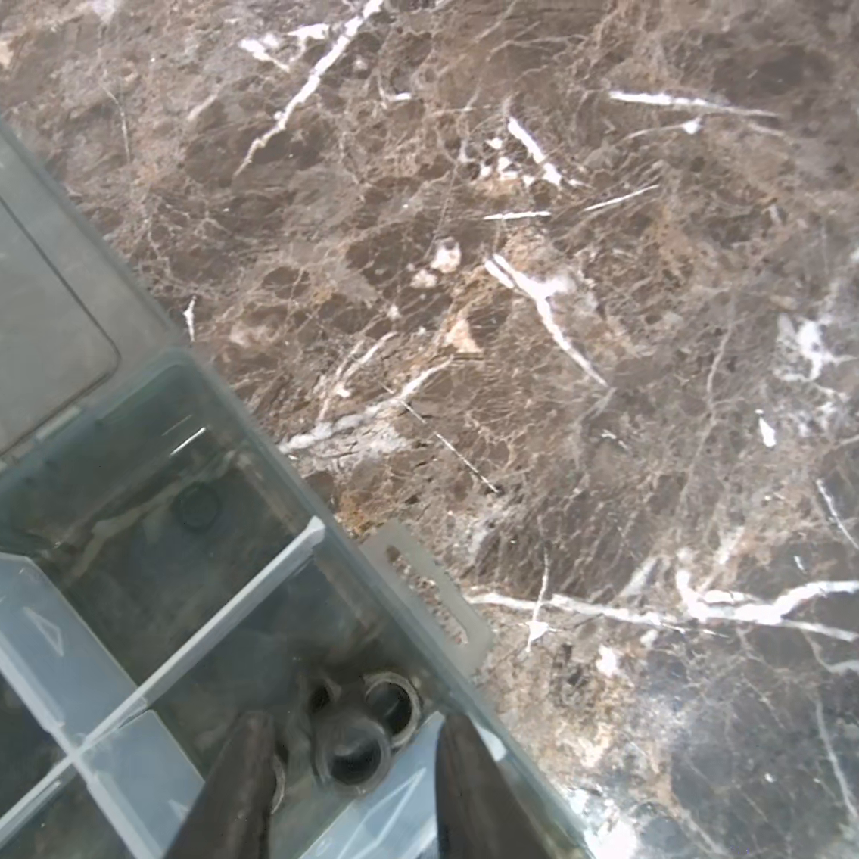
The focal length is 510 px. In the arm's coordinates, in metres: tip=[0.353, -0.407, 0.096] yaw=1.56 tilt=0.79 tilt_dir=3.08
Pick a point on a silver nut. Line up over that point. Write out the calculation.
Silver nut: pixel (393, 695)
Spot straight below the gripper: (340, 705)
Gap right in the image ≈ 0.017 m
Gap up in the image ≈ 0.002 m
Image right, in the arm's axes = (cos(yaw), sin(yaw)) = (cos(1.56), sin(1.56)) = (0.011, 1.000)
Image up, in the arm's axes = (-sin(yaw), cos(yaw)) = (-1.000, 0.011)
Move = gap right × image right + gap up × image up = 0.017 × (0.011, 1.000) + 0.002 × (-1.000, 0.011) = (-0.002, 0.017) m
Target = tip + move = (0.353, -0.407) + (-0.002, 0.017) = (0.351, -0.390) m
Distance to move = √((-0.002)² + 0.017²) = 0.017 m
Lined up before the move (within 0.02 m)? 0.017 < 0.02, so yes
